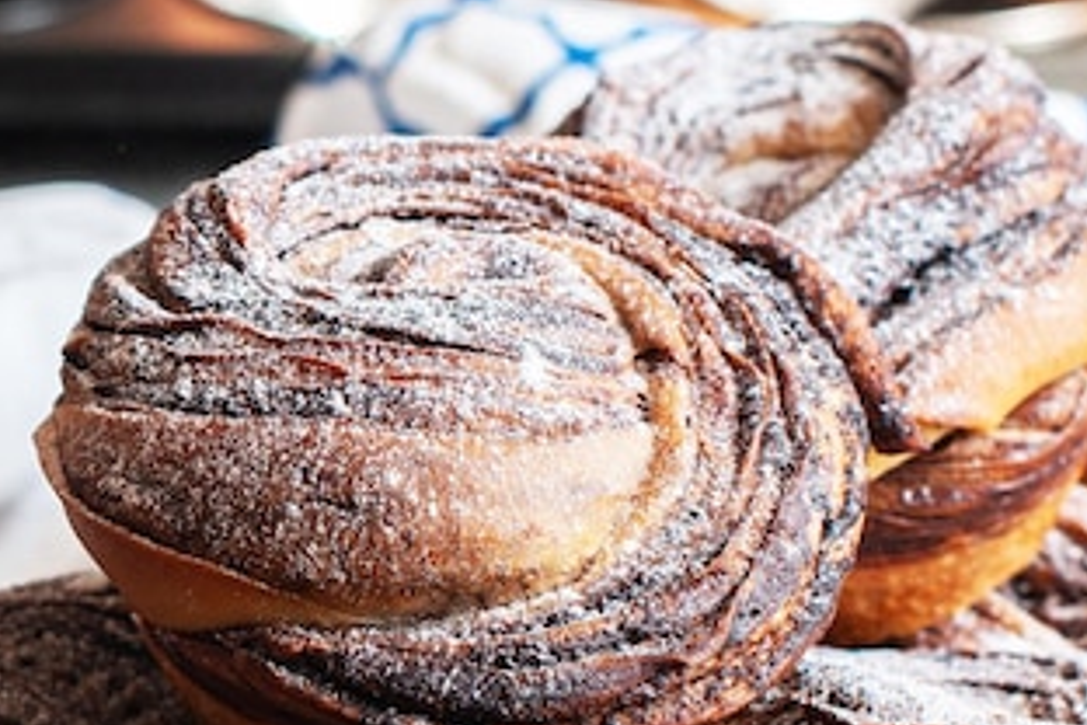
What's the depth of the baked bun at column 465, row 468 in this frame? Use a full sentence. The camera depth at the baked bun at column 465, row 468 is 0.442 metres.
Between the baked bun at column 465, row 468 and the surface at column 510, row 221, what's the distance? Use a full sentence. The straight-line distance between the baked bun at column 465, row 468 and the surface at column 510, row 221 is 0.050 metres.
Depth to the surface at column 942, row 127, please. Use a full sentence. From where the picture was taken, the surface at column 942, row 127 is about 0.501 metres away.
What is the depth value of the surface at column 510, row 221? Use a full sentence. From where the picture was taken, the surface at column 510, row 221 is about 0.481 metres away.
From this vantage point, how far off is the surface at column 900, row 548? Use a full sentence. The range from the camera to the surface at column 900, row 548 is 0.490 metres.
the depth at the surface at column 405, row 200? Use a full sentence. The surface at column 405, row 200 is at a depth of 0.486 metres.
